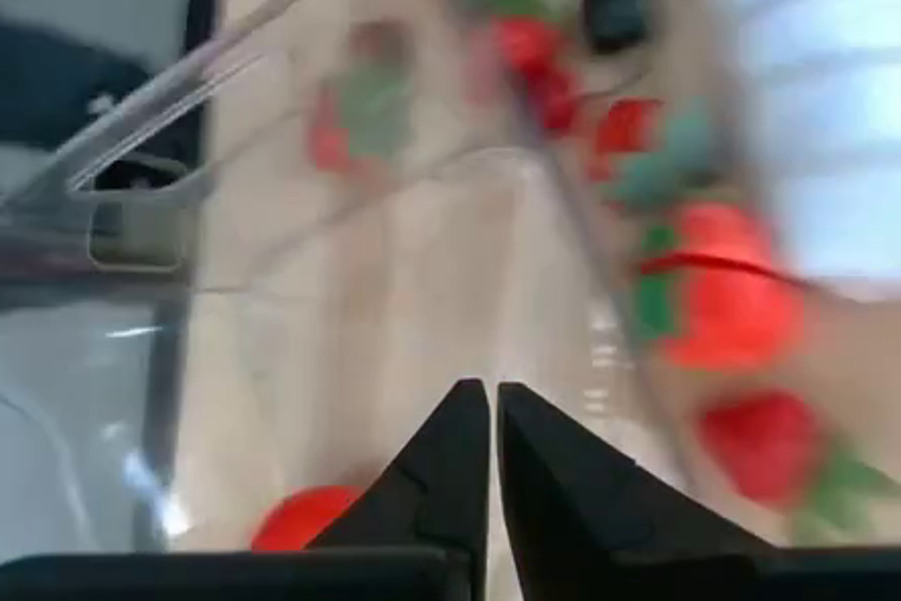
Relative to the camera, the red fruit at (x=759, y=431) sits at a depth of seventeen centimetres.
